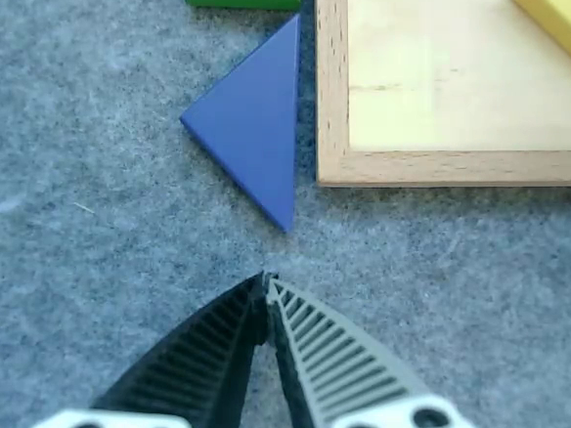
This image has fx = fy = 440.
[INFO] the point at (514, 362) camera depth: 130 millimetres
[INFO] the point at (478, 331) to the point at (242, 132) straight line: 91 millimetres
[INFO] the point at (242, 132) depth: 127 millimetres
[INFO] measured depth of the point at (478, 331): 131 millimetres
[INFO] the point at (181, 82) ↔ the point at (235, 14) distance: 28 millimetres
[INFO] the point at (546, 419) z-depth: 128 millimetres
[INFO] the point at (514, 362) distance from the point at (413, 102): 84 millimetres
